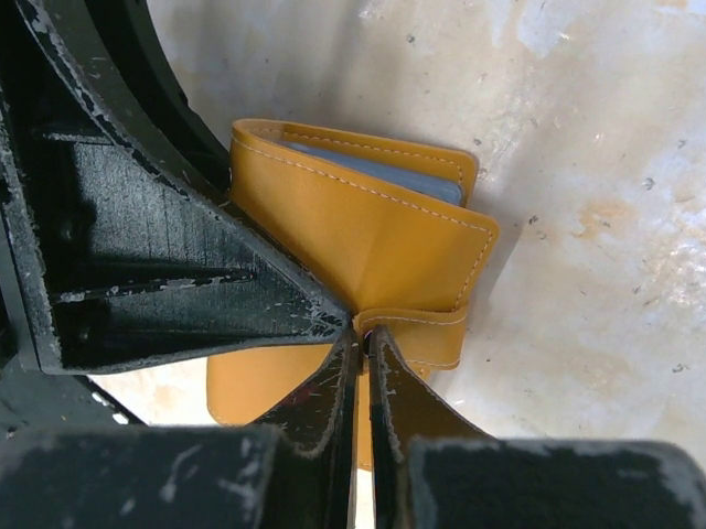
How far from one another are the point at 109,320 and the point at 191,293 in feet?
0.079

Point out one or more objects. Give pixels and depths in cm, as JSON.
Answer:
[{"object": "card holder", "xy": [351, 226], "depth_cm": 13.0}]

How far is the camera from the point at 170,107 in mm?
140

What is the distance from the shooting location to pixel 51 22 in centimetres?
9.2

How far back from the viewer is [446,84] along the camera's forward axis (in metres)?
0.139

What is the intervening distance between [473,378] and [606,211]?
0.071 m

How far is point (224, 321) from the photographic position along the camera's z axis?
0.460 feet

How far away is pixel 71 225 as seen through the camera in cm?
11.9

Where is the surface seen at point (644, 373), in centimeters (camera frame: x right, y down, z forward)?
(8.8, 3.3, 13.8)

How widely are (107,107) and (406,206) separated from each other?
0.072 metres

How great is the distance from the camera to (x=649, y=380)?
0.138 meters

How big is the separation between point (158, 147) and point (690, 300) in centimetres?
14.5

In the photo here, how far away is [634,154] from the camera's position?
0.402 ft

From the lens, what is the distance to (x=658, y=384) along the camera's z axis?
0.451ft

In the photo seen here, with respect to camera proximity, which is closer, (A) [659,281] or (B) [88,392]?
(A) [659,281]

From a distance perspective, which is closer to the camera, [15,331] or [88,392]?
[15,331]

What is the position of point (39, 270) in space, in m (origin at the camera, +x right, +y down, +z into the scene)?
(-0.071, 0.001, 0.112)

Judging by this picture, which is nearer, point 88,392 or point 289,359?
point 289,359
